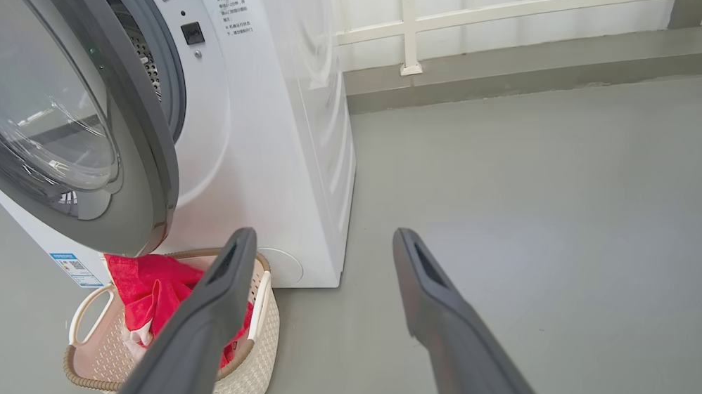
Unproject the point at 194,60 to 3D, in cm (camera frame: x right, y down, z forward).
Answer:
(-18.6, -16.3, 38.8)

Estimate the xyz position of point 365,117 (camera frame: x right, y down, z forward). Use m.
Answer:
(0.045, -0.265, 1.163)

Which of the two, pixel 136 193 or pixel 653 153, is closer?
pixel 136 193

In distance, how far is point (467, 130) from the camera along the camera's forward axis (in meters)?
0.996

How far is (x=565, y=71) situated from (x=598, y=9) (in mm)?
313

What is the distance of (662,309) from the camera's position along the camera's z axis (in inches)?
20.83

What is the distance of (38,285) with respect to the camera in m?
0.764

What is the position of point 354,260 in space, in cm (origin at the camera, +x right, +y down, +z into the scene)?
(0.5, 12.4, 68.4)

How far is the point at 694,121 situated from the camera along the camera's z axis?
861 mm

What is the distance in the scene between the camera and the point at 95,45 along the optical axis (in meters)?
0.233

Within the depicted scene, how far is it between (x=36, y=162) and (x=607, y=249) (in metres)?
0.914

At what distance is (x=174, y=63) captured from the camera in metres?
0.391

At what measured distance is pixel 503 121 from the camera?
39.38 inches

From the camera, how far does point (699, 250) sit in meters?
0.594

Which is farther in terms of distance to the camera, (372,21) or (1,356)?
(372,21)

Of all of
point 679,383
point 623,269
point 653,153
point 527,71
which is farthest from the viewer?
point 527,71

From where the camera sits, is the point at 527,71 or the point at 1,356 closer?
the point at 1,356

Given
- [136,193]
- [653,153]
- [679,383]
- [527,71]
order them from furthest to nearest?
1. [527,71]
2. [653,153]
3. [679,383]
4. [136,193]

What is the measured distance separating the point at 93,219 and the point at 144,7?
0.276 meters

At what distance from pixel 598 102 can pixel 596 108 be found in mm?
35

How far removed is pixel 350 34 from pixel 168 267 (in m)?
0.963

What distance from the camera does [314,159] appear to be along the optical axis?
498 mm

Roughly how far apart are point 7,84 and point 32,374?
535mm
